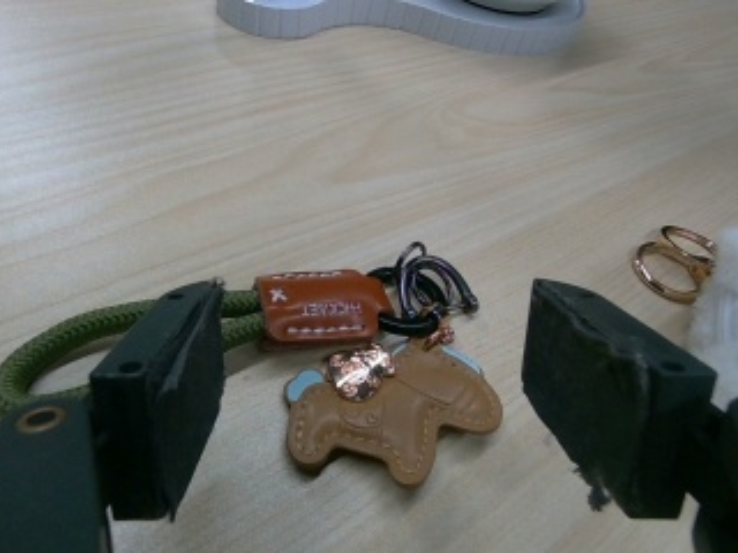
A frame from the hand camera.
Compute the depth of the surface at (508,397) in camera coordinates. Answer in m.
0.149
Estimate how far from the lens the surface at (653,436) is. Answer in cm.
7.0
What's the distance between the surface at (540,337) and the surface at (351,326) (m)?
0.059
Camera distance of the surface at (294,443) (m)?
0.122
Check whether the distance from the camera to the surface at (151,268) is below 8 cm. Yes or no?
No
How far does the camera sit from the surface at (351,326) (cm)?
14.0
